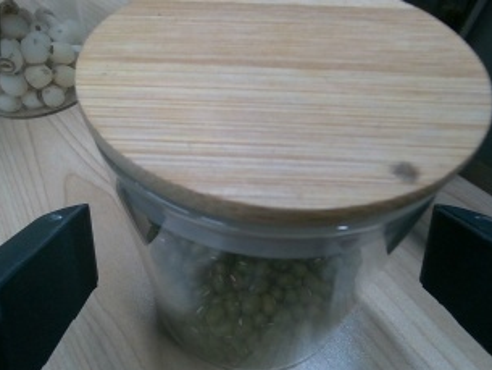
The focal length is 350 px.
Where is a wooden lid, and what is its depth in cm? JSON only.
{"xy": [292, 113], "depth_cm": 6.2}
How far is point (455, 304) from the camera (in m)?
0.080
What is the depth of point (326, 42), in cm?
7.7
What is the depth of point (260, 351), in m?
0.096
